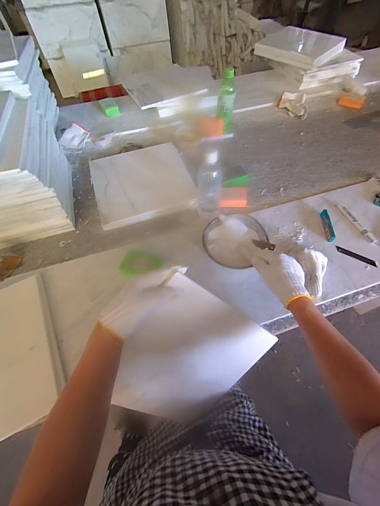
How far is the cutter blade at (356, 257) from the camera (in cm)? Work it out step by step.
Edges: (336, 248), (377, 265)
Real span ≈ 12.0 cm
Span in the image = sqrt((377 - 336)^2 + (265 - 248)^2) = 44 px
Focal length ≈ 210 px
Distance = focal length * real span / span in the image = 210 * 12.0 / 44 = 57.3 cm
